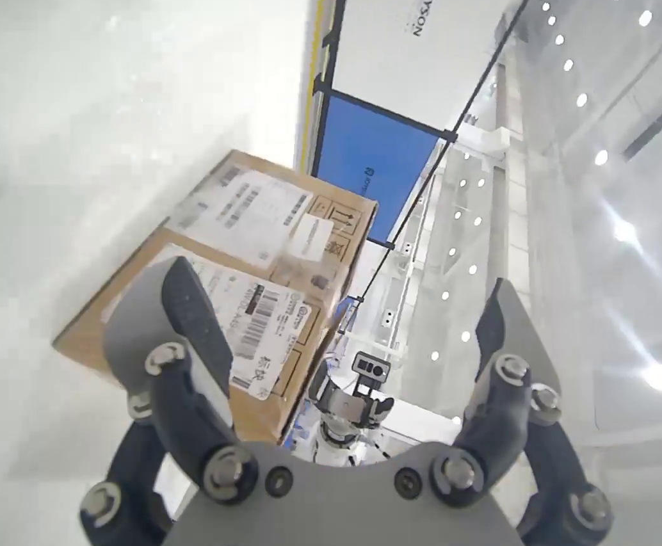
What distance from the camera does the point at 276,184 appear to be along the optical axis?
0.314 m

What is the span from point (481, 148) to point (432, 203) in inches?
95.77

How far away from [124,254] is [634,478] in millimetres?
8583

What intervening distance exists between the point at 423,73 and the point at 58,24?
7.799 feet

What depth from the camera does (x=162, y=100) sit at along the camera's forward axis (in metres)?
0.210

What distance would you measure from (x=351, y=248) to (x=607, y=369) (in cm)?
881.2

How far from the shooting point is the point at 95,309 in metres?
0.218

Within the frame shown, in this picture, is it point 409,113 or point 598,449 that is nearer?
point 409,113

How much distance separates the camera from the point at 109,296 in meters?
0.225

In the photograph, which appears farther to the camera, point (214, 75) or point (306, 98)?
point (306, 98)

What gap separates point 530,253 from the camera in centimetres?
901.4

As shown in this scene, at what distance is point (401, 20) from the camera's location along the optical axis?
5.967 feet

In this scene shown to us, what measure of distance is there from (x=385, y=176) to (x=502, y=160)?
990.3 centimetres

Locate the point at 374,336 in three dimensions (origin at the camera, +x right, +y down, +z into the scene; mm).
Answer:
(1371, 1989, 9596)

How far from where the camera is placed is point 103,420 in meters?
0.292

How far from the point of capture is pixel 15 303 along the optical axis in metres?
0.167

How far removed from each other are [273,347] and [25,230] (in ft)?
0.515

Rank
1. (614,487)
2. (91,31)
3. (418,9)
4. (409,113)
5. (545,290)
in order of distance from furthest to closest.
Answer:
(545,290), (614,487), (409,113), (418,9), (91,31)

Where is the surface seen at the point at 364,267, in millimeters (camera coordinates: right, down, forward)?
(438, -66, 3922)

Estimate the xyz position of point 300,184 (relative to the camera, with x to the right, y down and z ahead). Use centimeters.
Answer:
(-3.2, -9.4, 32.2)

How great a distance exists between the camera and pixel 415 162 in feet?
8.343

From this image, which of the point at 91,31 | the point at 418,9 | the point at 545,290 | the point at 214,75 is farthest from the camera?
the point at 545,290
